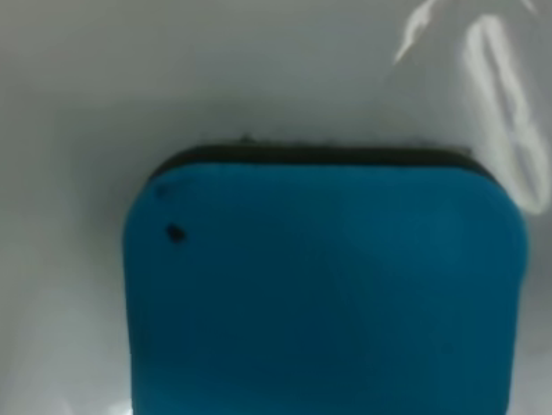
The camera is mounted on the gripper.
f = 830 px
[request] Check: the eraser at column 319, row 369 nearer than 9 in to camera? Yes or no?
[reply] Yes.
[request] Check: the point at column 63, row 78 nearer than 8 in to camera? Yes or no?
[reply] Yes.
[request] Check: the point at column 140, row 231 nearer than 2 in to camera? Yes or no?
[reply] No.
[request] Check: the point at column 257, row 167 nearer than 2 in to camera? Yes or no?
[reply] No.
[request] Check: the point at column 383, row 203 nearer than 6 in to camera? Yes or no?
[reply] Yes.
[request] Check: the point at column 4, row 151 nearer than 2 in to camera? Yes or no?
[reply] No.
